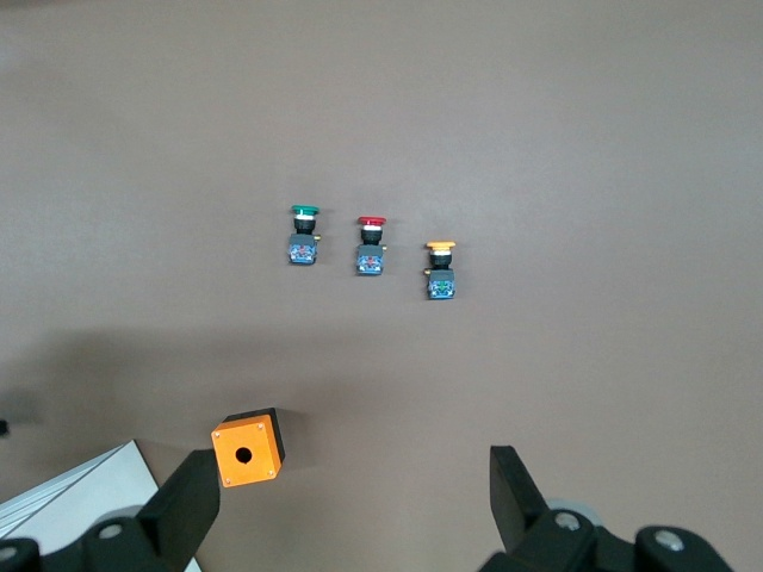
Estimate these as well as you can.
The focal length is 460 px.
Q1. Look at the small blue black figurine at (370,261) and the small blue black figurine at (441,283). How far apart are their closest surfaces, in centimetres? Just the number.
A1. 5.7

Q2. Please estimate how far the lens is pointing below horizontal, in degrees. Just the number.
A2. 86

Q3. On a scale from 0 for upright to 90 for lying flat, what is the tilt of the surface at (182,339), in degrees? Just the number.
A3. 90

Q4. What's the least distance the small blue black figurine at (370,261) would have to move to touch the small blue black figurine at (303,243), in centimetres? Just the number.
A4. 5.3

